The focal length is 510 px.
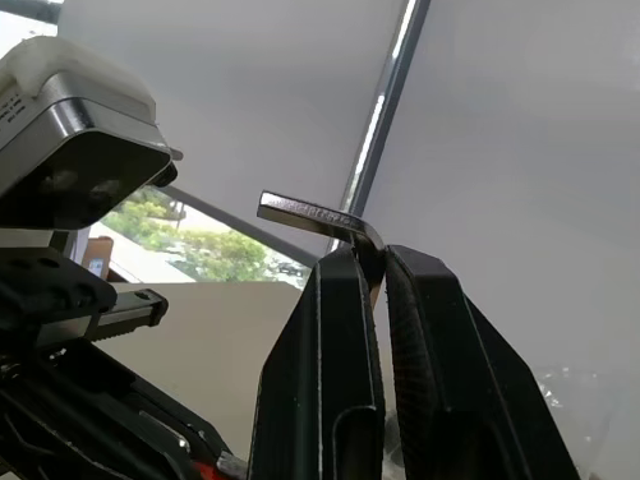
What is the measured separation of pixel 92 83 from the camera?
0.369 ft

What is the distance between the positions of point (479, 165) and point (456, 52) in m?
0.185

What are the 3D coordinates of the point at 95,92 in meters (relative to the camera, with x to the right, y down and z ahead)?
(-0.051, -0.034, 0.112)

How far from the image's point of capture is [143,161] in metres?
0.126

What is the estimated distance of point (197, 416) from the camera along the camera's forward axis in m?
0.133

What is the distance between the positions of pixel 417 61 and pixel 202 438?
0.811 m

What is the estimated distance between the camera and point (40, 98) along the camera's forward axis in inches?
3.99

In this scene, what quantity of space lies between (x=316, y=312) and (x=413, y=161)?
0.792 meters

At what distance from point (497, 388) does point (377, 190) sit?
81.7 centimetres

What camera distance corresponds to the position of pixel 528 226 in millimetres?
732

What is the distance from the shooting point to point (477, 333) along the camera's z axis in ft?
0.227

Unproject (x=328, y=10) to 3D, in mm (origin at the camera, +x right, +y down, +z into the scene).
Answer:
(16, -409, 894)

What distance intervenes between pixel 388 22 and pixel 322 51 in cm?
12.8

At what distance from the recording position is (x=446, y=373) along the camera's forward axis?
64 mm

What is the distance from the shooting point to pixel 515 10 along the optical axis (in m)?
0.750

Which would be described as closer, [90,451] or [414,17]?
[90,451]

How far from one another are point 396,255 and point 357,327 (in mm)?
24

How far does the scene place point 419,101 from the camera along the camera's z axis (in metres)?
0.831

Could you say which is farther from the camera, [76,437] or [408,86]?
[408,86]

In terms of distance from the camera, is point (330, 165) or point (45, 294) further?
point (330, 165)

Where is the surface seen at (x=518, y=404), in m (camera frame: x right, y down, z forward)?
(0.024, 0.020, 0.063)
